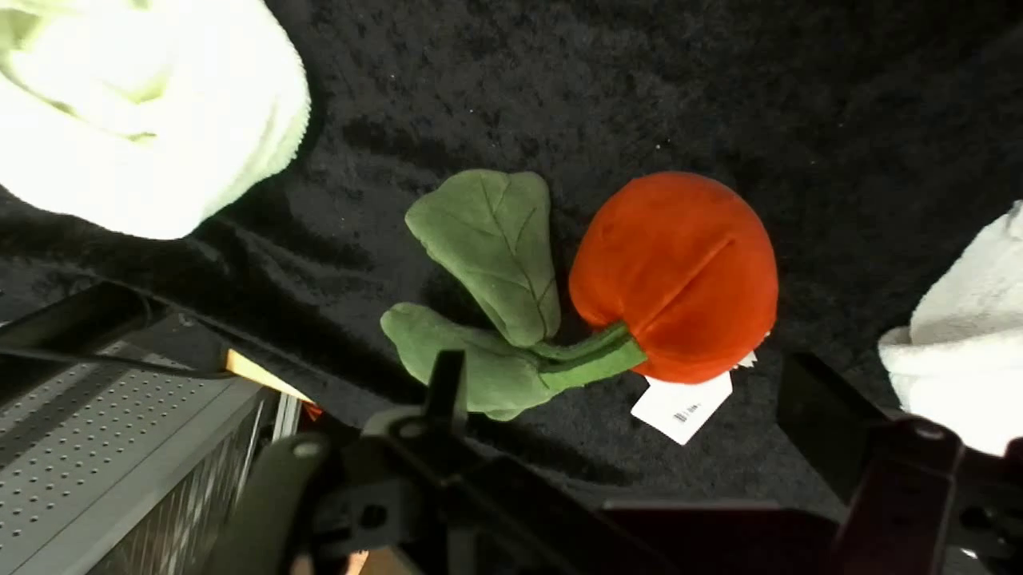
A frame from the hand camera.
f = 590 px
To remove the white tag at (676, 406) from the shot by discarding one half, right or left, which half goes? Answer: Right.
In a y-up frame laid over the photo, is the y component of the offset vector from the matte green leaf at (477, 222) toward the white tag at (676, 406) positive or negative? Answer: Negative.
If a crop box centered on the white tag at (676, 406) were slid until it was centered on the matte green leaf at (477, 222), would it slide left or right? Answer: Left.
